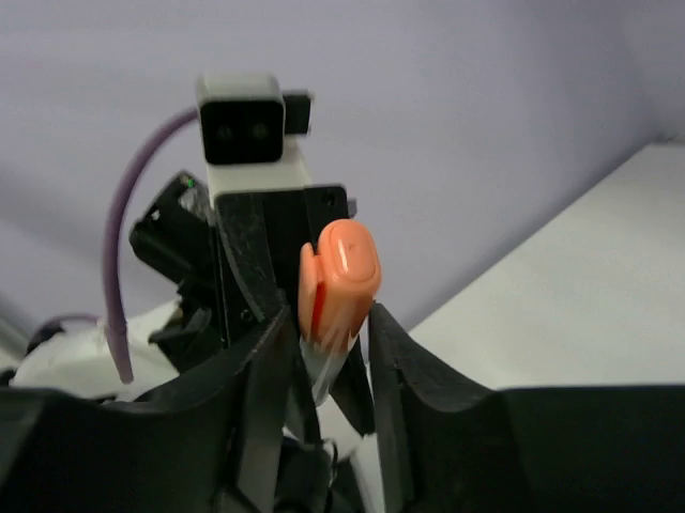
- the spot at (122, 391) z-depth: 39 cm
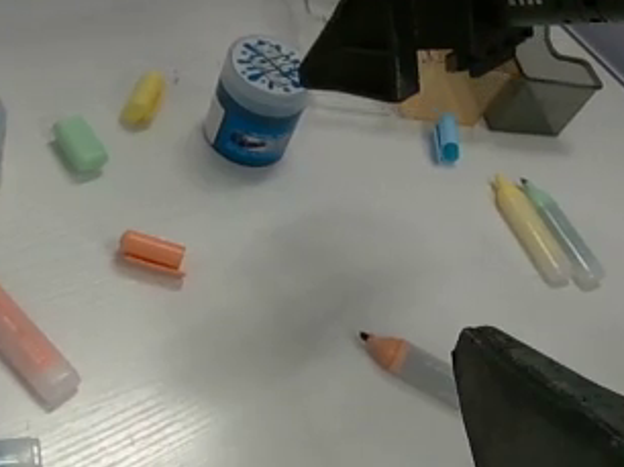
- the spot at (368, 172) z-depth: 61 cm
